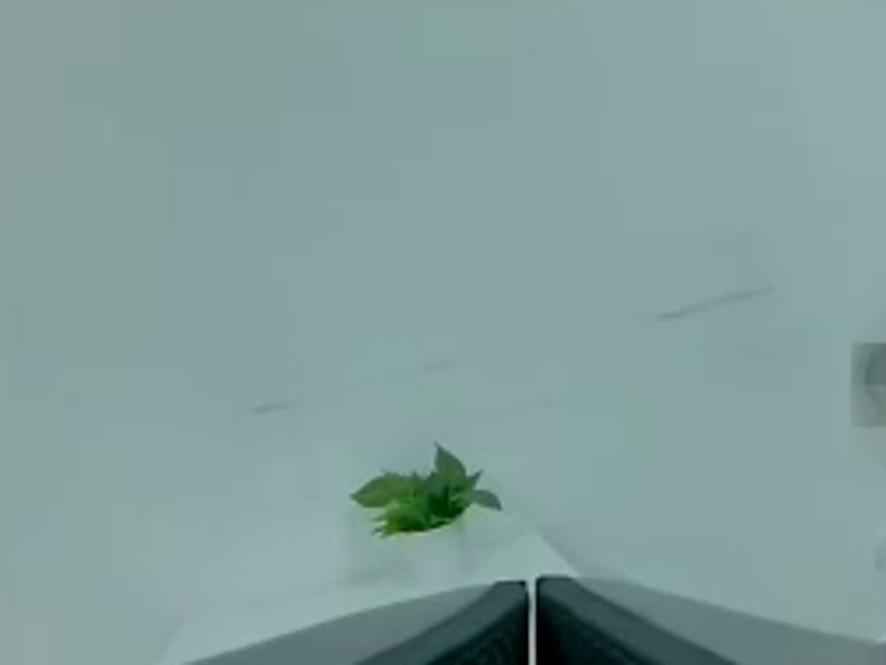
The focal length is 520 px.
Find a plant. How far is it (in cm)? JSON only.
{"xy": [425, 495], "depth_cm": 73.7}
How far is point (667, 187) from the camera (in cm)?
98.7
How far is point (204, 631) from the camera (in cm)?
66.5
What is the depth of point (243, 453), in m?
0.770
